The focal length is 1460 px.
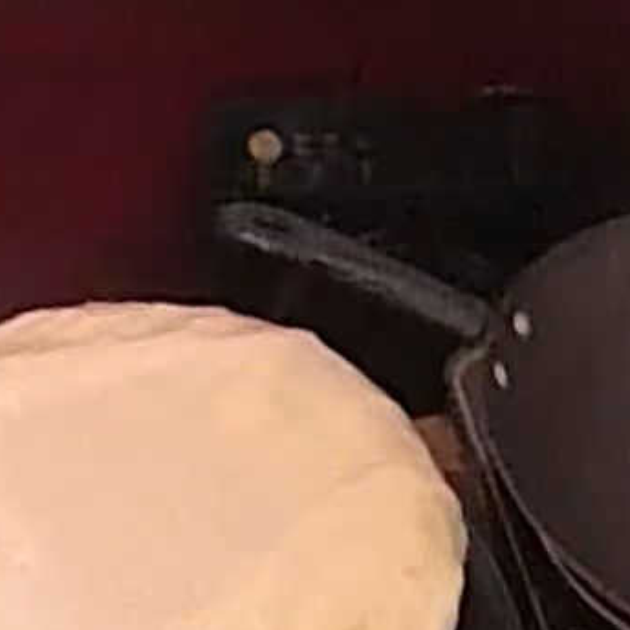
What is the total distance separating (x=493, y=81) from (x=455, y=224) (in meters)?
0.113

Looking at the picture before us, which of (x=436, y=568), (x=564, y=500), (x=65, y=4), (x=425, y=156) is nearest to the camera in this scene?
(x=436, y=568)

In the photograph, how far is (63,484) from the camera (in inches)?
26.00

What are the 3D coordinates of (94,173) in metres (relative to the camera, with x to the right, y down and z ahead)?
(-0.170, -0.109, 1.124)

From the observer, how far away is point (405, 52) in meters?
1.083

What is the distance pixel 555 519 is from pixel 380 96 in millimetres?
454

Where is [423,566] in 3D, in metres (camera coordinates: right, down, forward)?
(0.048, 0.112, 0.644)

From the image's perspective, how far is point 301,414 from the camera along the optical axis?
2.314ft

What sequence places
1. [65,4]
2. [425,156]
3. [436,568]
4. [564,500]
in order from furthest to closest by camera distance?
[425,156] → [65,4] → [564,500] → [436,568]

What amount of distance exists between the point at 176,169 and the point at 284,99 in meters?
0.101

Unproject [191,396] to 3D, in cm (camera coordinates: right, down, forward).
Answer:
(-6.0, 3.9, 70.2)

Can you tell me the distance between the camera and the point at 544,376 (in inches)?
30.51

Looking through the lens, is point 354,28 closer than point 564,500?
No

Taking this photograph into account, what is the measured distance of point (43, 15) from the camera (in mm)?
1023

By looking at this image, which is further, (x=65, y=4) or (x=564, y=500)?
(x=65, y=4)

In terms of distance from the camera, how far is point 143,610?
2.015ft

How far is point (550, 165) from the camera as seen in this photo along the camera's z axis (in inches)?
44.47

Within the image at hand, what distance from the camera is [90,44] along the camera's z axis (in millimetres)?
1050

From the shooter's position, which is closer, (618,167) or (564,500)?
(564,500)

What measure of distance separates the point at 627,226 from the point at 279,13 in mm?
345

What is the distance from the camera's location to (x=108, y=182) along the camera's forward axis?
1131 millimetres

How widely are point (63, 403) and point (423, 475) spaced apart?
0.174 meters

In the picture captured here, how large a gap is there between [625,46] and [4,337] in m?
0.562
